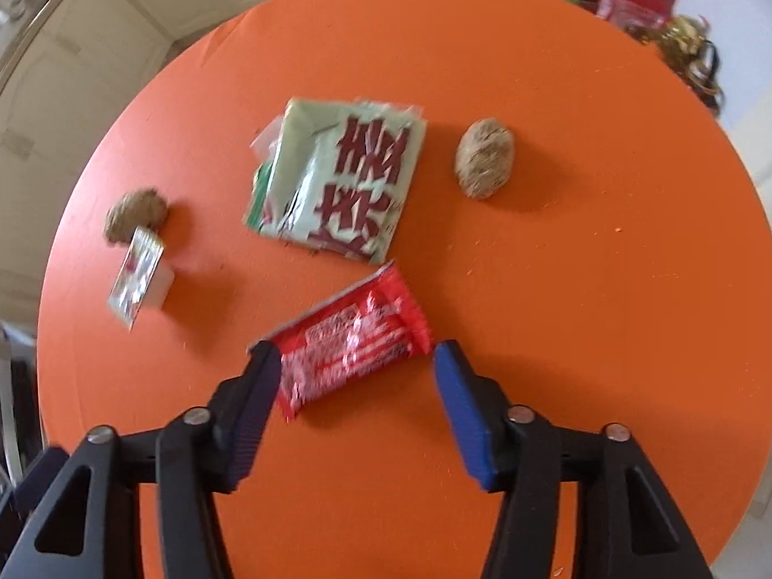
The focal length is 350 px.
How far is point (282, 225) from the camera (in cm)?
14.7
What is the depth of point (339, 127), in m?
0.144
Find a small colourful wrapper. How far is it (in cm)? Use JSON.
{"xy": [138, 276], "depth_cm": 16.1}
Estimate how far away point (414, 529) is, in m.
0.114
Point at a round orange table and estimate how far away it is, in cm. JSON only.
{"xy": [588, 310], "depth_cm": 11.6}
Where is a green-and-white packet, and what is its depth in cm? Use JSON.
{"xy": [340, 181], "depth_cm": 14.0}
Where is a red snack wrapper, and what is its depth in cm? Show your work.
Location: (352, 338)
Opposite edges: (324, 304), (359, 377)
Size in pixels = √((359 - 324)² + (377 - 304)²) = 81 px
Physical size ≈ 3.3 cm
Distance from the camera = focal length · physical size / size in pixels = 350 · 3.3 / 81 = 14.3 cm
